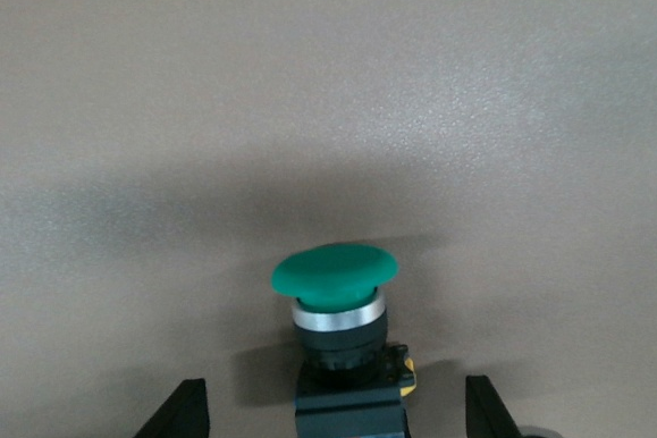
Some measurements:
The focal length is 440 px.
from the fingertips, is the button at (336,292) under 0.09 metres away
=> Yes.
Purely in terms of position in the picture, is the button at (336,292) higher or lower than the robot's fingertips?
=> Higher.
